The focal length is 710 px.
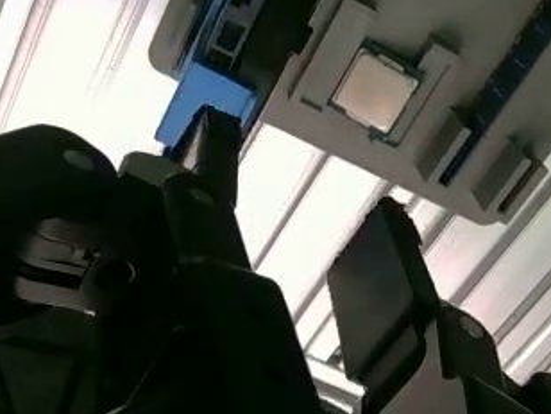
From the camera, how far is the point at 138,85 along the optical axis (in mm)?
363

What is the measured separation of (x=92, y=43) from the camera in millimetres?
353

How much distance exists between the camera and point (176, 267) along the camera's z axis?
0.10 m

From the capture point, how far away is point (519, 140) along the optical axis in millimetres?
371

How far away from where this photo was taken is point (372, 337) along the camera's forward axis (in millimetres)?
132

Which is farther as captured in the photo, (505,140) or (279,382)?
(505,140)

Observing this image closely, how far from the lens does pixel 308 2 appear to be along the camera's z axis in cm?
19.2

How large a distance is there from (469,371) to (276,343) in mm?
40

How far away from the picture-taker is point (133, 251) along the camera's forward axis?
0.11m

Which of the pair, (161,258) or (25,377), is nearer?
(161,258)

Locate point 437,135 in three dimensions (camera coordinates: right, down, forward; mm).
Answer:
(82, -36, 366)

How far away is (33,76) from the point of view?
36.1cm

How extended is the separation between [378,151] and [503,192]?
6.6 centimetres

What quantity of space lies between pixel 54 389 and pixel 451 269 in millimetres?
1235

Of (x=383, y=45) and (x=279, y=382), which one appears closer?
(x=279, y=382)

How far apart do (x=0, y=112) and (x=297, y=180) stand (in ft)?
0.53

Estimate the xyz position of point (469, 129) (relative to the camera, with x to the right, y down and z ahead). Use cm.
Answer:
(9.4, -3.7, 34.8)

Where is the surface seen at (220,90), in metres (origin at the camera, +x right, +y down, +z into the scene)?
(-0.015, -0.032, 0.198)

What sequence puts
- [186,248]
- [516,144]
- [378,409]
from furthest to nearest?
[516,144] → [378,409] → [186,248]

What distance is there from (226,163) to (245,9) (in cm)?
6.9

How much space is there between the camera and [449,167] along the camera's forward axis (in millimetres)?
355

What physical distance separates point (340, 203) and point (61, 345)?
114.3 centimetres

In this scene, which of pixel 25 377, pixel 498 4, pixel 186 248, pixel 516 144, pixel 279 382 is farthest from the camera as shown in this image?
pixel 25 377
